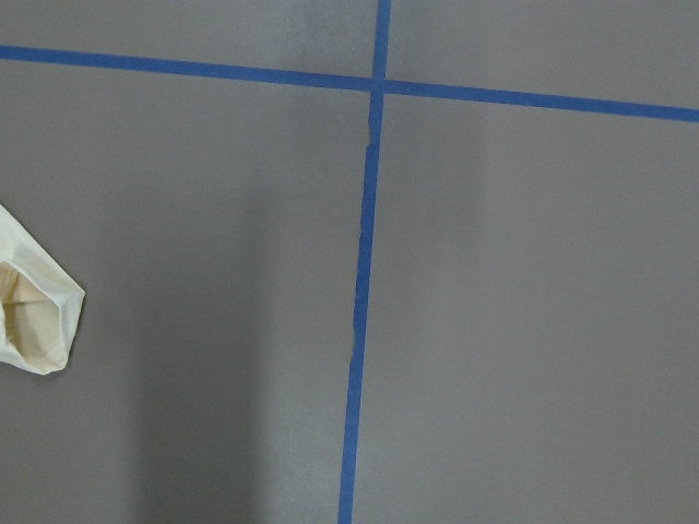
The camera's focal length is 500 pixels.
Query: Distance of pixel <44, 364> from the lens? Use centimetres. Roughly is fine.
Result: roughly 35 cm
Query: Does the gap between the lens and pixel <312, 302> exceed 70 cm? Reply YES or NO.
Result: NO
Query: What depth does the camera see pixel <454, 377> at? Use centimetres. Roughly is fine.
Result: roughly 37 cm
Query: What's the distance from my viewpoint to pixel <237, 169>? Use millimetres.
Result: roughly 371 mm
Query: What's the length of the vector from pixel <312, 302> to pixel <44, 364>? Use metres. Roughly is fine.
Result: roughly 0.19 m
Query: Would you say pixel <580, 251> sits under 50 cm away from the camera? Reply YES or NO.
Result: YES
